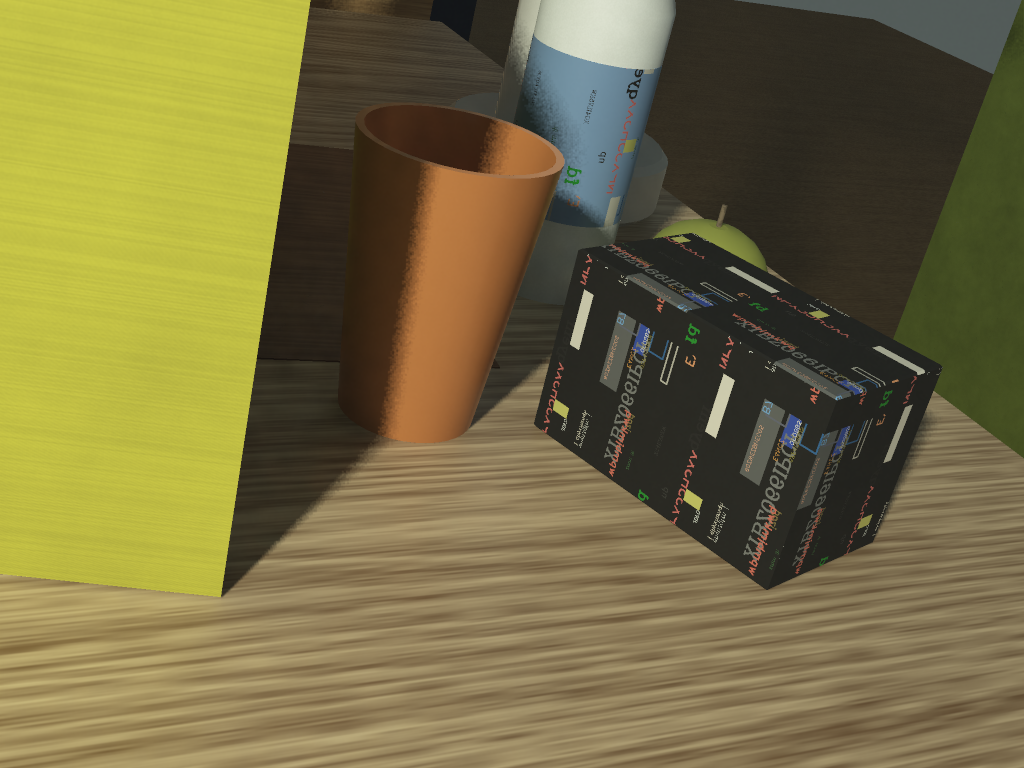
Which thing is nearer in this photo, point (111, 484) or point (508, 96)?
point (111, 484)

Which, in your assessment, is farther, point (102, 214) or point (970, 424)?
point (970, 424)

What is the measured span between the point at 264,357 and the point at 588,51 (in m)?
0.20

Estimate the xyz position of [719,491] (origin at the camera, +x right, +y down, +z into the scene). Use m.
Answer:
(0.071, 0.037, 0.472)

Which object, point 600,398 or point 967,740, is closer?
point 967,740

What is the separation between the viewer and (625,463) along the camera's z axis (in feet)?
1.65

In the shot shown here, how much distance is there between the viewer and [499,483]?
490 mm

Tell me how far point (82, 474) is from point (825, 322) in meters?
0.26

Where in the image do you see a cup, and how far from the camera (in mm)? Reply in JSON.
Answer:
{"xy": [434, 261], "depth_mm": 462}

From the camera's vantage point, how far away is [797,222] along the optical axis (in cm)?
335.7

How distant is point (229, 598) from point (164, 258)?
0.353 feet

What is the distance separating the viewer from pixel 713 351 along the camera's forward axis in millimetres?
464

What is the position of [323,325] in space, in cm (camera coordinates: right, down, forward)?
(-7.8, -2.4, 57.1)

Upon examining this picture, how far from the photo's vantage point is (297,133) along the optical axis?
0.79 meters

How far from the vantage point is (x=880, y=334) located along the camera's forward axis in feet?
1.61

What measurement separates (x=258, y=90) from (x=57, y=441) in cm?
11.2

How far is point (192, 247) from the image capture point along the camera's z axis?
0.35m

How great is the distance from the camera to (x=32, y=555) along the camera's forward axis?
384mm
